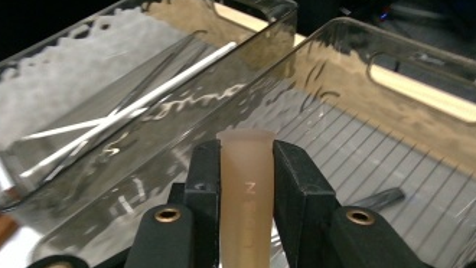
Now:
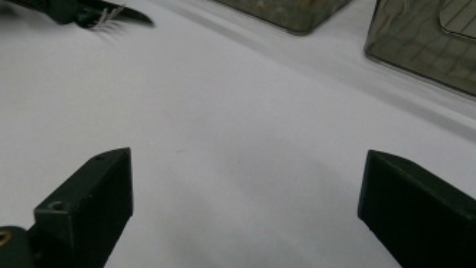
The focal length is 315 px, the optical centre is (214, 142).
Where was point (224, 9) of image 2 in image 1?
out of view
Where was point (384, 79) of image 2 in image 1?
out of view
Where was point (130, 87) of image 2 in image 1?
out of view
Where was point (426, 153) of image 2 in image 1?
out of view
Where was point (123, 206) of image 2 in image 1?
on the gripper
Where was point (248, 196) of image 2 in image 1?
out of view
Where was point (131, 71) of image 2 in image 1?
out of view
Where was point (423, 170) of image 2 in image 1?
on the gripper
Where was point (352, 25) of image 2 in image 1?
out of view
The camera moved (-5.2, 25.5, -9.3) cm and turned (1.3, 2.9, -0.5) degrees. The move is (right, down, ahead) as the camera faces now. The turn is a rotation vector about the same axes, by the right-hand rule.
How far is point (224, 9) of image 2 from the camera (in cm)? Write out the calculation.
Same point in image 1: out of view, so can't triangulate
Estimated depth ~ 26.1 cm
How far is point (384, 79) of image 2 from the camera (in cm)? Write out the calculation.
Same point in image 1: out of view, so can't triangulate
Estimated depth ~ 18.8 cm
